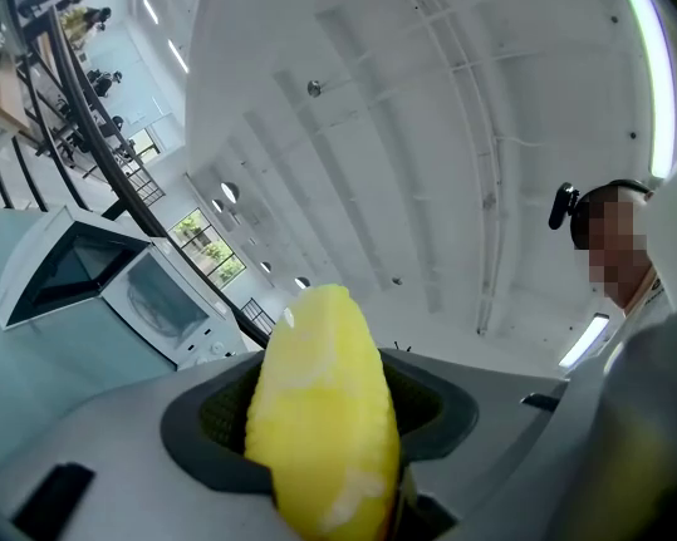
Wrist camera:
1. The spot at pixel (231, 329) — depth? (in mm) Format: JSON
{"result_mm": 561}
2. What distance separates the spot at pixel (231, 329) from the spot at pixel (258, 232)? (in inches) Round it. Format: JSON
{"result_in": 282}
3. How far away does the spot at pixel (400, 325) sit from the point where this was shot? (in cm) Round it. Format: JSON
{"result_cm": 473}
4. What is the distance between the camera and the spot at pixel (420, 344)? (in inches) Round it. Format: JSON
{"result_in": 166}
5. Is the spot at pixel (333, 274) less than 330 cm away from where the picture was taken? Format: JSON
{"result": false}
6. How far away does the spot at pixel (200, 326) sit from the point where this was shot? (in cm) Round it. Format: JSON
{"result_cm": 52}
